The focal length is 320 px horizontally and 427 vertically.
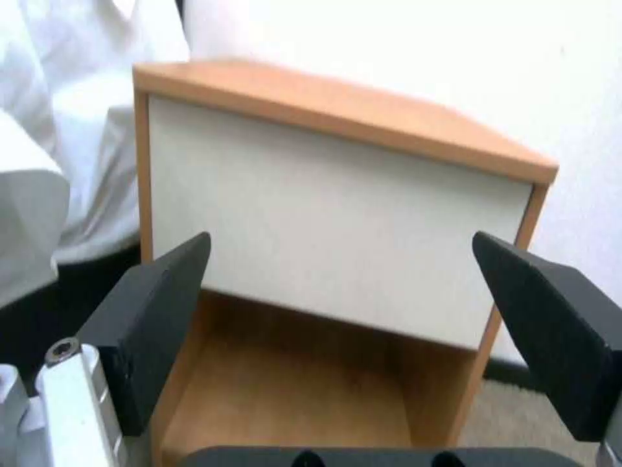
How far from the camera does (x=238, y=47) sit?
0.562 metres

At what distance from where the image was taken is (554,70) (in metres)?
0.527

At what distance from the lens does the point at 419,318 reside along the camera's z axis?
12.59 inches

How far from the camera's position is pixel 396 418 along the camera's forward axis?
53.9cm

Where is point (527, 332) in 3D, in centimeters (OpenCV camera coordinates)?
(6.4, 2.2, 9.3)

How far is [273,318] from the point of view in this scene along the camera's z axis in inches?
26.46

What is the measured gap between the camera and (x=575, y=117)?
1.783 ft

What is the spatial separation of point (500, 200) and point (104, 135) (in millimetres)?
392

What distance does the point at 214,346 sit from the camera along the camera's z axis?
592 millimetres

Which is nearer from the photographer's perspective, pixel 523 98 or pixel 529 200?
pixel 529 200

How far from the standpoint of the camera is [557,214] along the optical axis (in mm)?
593

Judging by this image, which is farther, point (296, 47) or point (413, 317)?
point (296, 47)

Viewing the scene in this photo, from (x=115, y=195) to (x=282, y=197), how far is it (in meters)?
0.204

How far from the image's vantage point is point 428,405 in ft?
1.549

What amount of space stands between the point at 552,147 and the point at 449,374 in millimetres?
384

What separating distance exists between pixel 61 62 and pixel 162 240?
0.483 ft

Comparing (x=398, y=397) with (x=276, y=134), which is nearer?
(x=276, y=134)

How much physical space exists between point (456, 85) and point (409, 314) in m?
0.374

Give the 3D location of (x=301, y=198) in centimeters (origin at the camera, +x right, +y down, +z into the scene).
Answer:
(-0.9, -2.3, 29.3)

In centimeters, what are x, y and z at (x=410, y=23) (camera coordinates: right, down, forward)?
(16.6, -26.3, 52.8)

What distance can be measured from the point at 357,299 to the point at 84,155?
0.288 m
